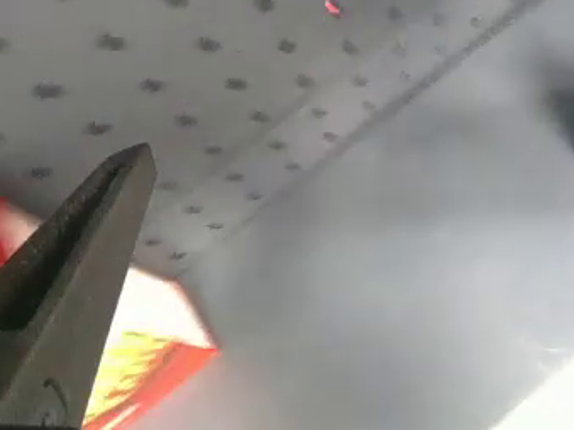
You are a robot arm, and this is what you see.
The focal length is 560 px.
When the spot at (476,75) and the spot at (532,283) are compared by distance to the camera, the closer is the spot at (532,283).
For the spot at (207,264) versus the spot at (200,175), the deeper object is the spot at (207,264).
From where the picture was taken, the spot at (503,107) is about 277 millimetres away.
